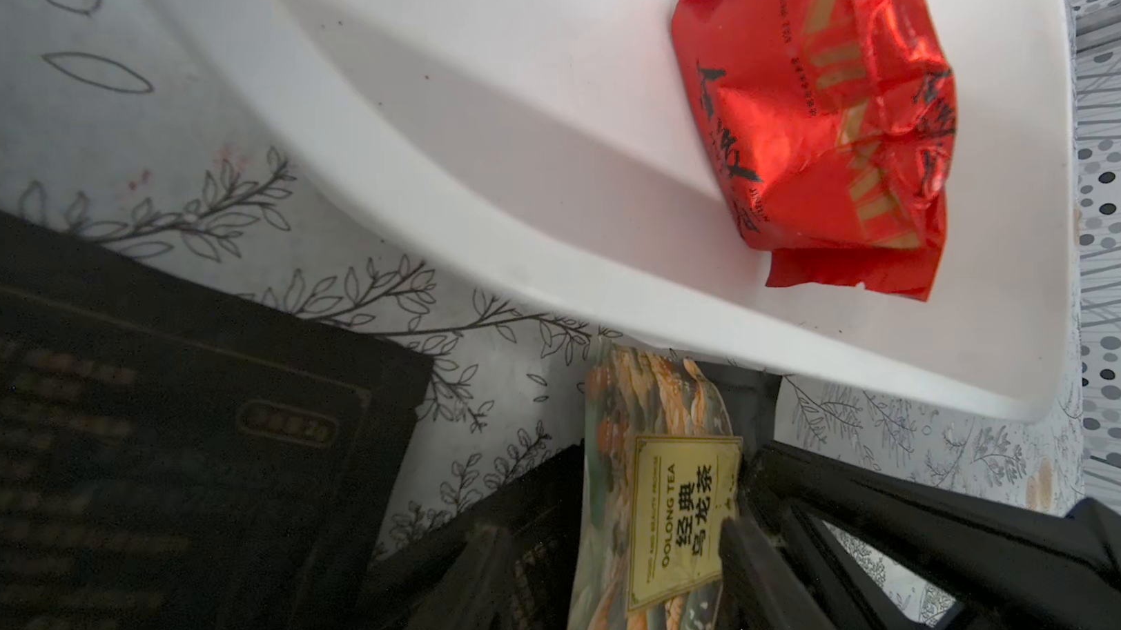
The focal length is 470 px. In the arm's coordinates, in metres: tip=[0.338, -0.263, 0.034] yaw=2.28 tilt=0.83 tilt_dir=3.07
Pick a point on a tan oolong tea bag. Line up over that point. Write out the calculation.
Tan oolong tea bag: pixel (654, 510)
Going straight down, the gripper lands at: (580, 527)
Offset right in the picture: about 0.022 m
Offset up in the picture: about -0.002 m
Picture right, in the arm's axes = (cos(yaw), sin(yaw)) = (cos(2.28), sin(2.28)) = (-0.651, 0.759)
Picture up, in the arm's axes = (-sin(yaw), cos(yaw)) = (-0.759, -0.651)
Move = offset right * picture right + offset up * picture up = 0.022 * (-0.651, 0.759) + (-0.002) * (-0.759, -0.651) = (-0.013, 0.018) m
New position = tip + move = (0.338, -0.263) + (-0.013, 0.018) = (0.325, -0.245) m
Distance to move = sqrt((-0.013)^2 + 0.018^2) = 0.022 m
Lined up to begin with (within 0.02 m)? 0.022 >= 0.02, so no
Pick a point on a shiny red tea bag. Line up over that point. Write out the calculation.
Shiny red tea bag: pixel (820, 100)
Going straight down, the gripper lands at: (580, 527)
Offset right in the picture: about 0.045 m
Offset up in the picture: about 0.091 m
Picture right, in the arm's axes = (cos(yaw), sin(yaw)) = (cos(2.28), sin(2.28)) = (-0.651, 0.759)
Picture up, in the arm's axes = (-sin(yaw), cos(yaw)) = (-0.759, -0.651)
Move = offset right * picture right + offset up * picture up = 0.045 * (-0.651, 0.759) + 0.091 * (-0.759, -0.651) = (-0.098, -0.025) m
New position = tip + move = (0.338, -0.263) + (-0.098, -0.025) = (0.240, -0.288) m
Distance to move = sqrt((-0.098)^2 + (-0.025)^2) = 0.101 m
Lined up to begin with (within 0.02 m)? 0.101 >= 0.02, so no
